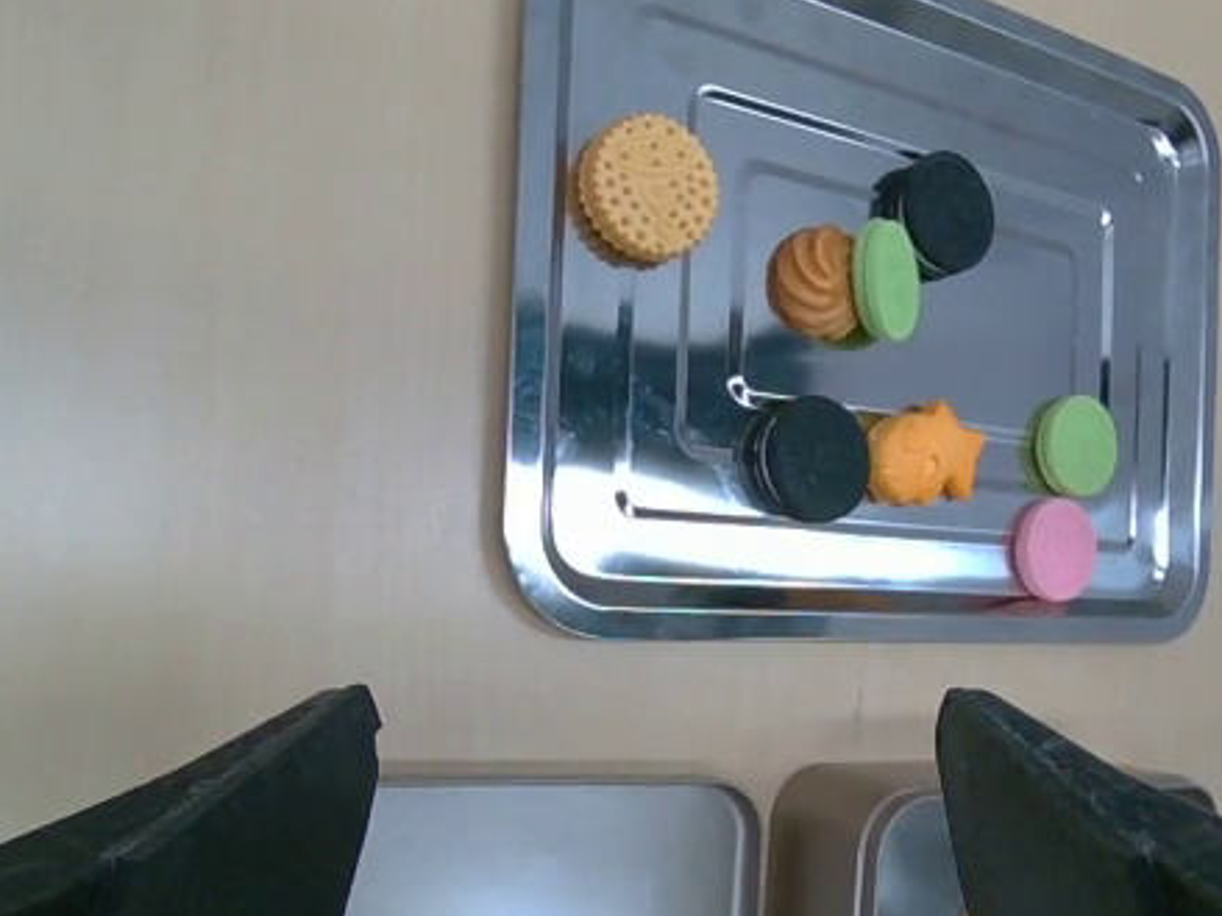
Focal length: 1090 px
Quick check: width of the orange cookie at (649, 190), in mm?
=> Something like 46 millimeters.
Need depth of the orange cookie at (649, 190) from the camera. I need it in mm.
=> Roughly 358 millimeters from the viewpoint.
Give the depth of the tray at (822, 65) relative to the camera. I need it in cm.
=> The depth is 40.8 centimeters.
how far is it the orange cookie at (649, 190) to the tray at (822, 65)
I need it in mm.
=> 104 millimeters or so.
